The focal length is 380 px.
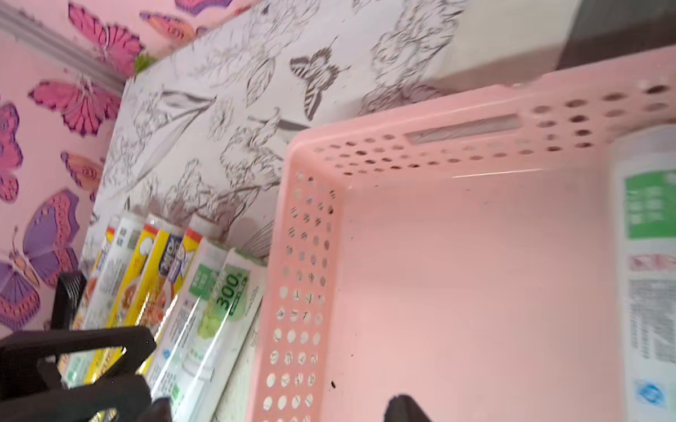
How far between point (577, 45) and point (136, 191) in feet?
1.963

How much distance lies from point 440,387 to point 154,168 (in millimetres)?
516

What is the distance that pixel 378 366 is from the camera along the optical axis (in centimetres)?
30.2

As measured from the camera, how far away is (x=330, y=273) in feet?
1.095

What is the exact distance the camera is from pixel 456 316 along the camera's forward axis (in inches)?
11.14

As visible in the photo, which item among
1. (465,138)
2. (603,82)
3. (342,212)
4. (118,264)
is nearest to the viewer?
(603,82)

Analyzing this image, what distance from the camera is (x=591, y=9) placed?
0.289 m

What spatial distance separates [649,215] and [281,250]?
0.683 ft

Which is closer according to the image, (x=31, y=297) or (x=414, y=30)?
(x=414, y=30)

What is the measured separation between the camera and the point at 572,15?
11.59 inches

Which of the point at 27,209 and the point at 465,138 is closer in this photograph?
the point at 465,138

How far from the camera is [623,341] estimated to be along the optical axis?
20.7 cm

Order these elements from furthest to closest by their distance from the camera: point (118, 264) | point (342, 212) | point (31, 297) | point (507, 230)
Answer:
point (31, 297) → point (118, 264) → point (342, 212) → point (507, 230)

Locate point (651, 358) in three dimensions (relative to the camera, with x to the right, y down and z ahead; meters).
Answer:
(0.137, 0.061, 0.195)

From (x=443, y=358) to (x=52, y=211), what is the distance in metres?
0.764

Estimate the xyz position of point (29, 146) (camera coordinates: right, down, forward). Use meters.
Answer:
(-0.602, -0.118, 0.655)

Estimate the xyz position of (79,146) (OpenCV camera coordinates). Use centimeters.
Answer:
(-55.1, -12.8, 73.1)

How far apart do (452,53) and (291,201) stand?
18.0cm

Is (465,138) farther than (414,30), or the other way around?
(414,30)

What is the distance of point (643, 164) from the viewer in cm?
21.4

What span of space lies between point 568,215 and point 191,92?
526 millimetres

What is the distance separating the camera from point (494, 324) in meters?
0.269

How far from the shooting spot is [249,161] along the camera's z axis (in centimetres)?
45.9
